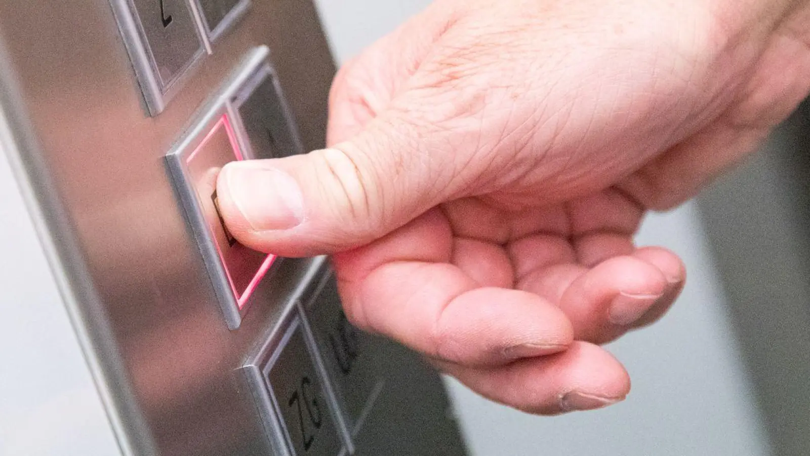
### Along whichever side is longest, how long is the pink glowing button frame @ (203,223)? Reply in plain English.
The longest measurement of the pink glowing button frame @ (203,223) is around 4.4 cm.

### How long does the recessed button housing @ (207,163) measure from end to end? Reply in plain English.
The real-world length of the recessed button housing @ (207,163) comes to approximately 6.2 cm.

### wondering how long the illuminated button @ (209,221) is
Reply in plain English.
The overall length of the illuminated button @ (209,221) works out to 4.4 cm.

### What's the spatial distance between the pink glowing button frame @ (203,223) and the illuminated button @ (209,221)? Reply in plain English.
Between the pink glowing button frame @ (203,223) and the illuminated button @ (209,221), the distance is 0.4 cm.

